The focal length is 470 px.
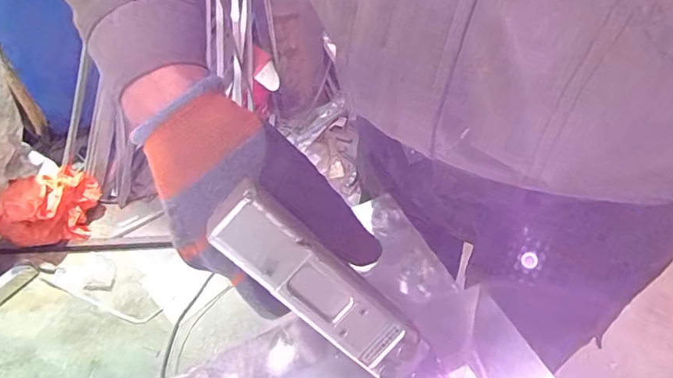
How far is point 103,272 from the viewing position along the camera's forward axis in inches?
52.39

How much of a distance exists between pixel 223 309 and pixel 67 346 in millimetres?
410

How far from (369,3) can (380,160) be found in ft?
1.182

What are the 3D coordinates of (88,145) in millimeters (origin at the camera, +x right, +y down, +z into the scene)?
(-765, -136, 1421)

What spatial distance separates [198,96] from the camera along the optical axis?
264mm

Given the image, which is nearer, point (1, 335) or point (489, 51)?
point (489, 51)

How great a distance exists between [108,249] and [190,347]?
405mm

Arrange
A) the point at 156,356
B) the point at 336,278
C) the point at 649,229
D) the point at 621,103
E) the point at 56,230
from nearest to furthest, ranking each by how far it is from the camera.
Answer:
the point at 621,103
the point at 336,278
the point at 649,229
the point at 156,356
the point at 56,230

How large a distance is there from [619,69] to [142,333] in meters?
1.283

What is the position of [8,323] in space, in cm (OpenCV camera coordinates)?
(-89.0, 36.2, 125.8)

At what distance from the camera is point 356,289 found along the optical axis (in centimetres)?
24.3

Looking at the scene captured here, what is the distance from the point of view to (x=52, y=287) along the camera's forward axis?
1.306m

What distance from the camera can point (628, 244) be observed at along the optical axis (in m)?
0.492

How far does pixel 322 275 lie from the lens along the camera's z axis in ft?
0.771

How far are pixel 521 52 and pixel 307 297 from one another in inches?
5.85

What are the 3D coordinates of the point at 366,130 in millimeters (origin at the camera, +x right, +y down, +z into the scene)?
(36, -71, 562)

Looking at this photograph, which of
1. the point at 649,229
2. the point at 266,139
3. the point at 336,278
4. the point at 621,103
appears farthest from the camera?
the point at 649,229

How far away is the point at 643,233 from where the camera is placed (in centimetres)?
48.6

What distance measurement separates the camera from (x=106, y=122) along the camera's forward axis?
1400 mm

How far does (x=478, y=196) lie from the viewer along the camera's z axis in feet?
1.672

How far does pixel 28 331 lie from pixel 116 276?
0.249m

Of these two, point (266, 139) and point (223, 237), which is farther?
point (266, 139)

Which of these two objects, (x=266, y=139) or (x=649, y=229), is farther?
(x=649, y=229)
